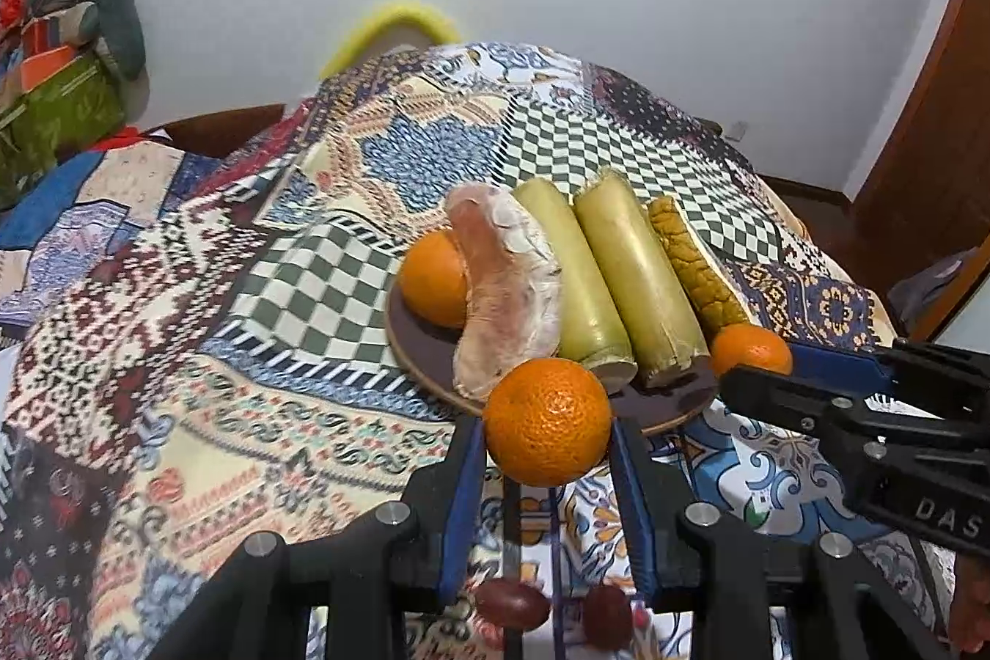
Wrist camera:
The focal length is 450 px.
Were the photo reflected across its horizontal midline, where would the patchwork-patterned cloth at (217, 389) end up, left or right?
Left.
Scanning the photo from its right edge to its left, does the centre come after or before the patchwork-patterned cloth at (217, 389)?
Before.
